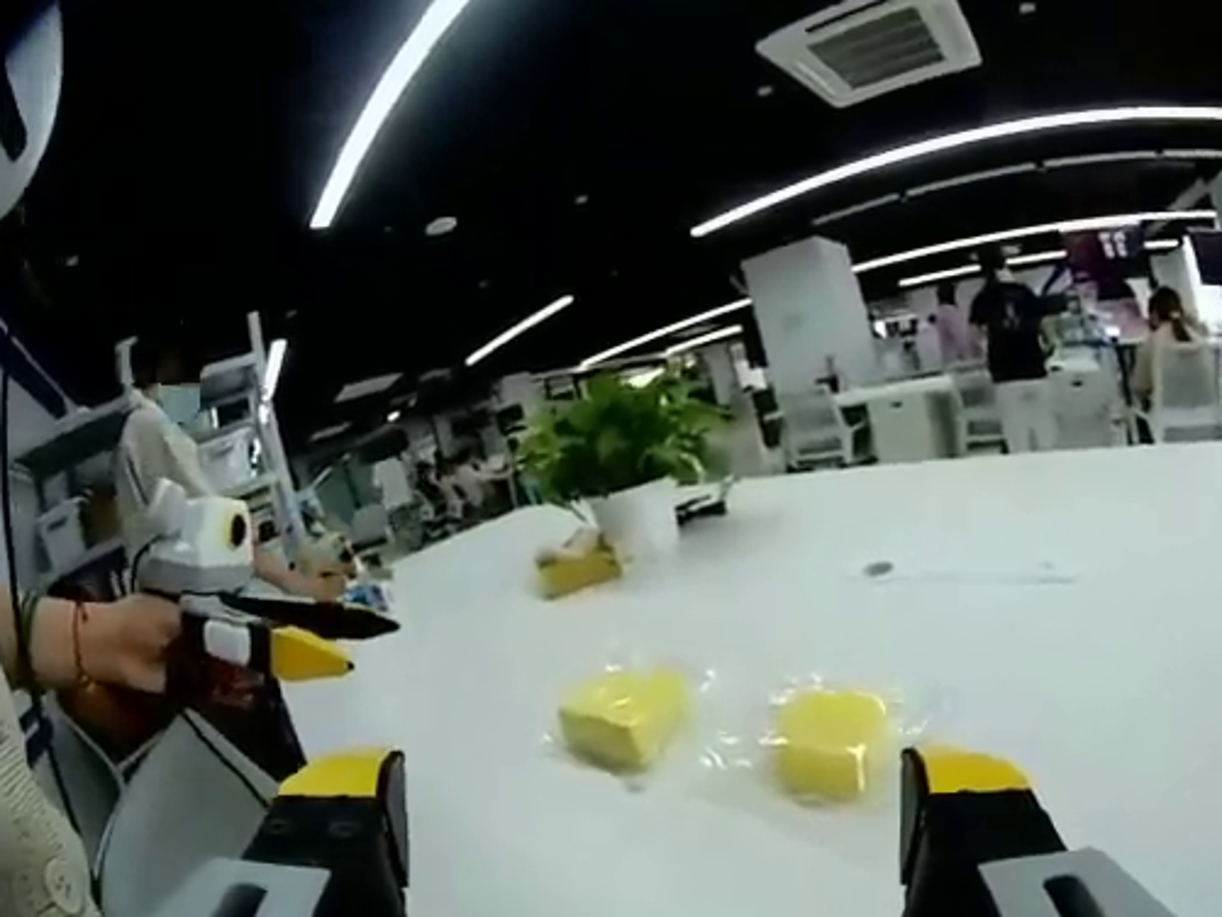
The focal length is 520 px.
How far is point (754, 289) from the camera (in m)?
5.12
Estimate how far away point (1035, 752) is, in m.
0.24
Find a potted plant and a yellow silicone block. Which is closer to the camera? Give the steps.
Potted plant: at (613, 452), depth ≈ 80.3 cm
Yellow silicone block: at (830, 740), depth ≈ 28.2 cm
Depths: 28.2 < 80.3
Closer: yellow silicone block
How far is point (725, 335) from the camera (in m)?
5.28
